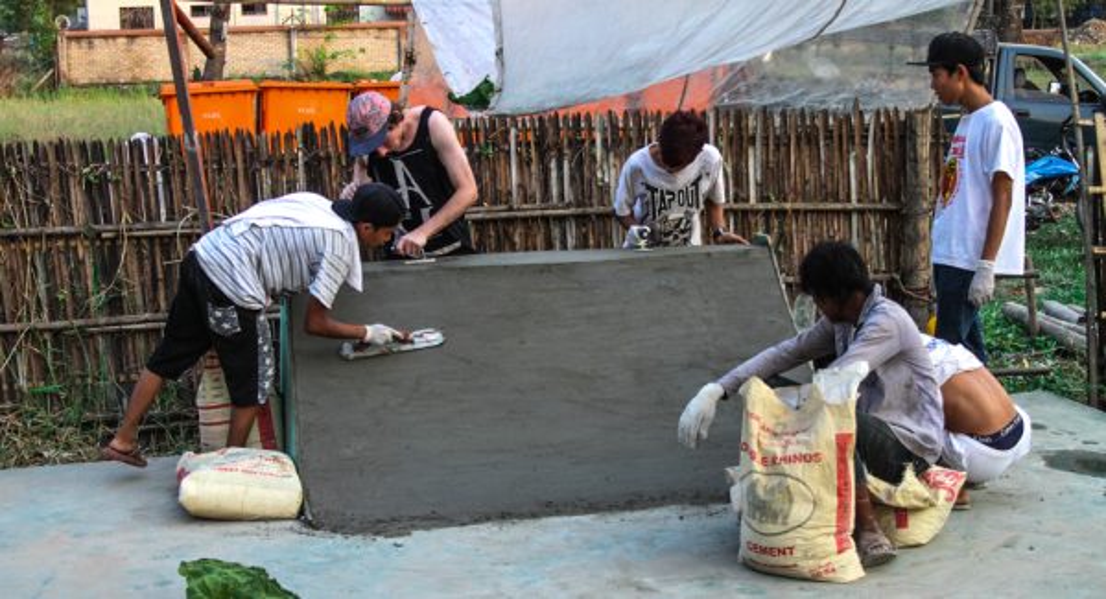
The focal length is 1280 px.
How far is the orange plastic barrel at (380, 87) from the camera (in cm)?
1081.2
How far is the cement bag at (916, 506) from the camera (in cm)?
416.0
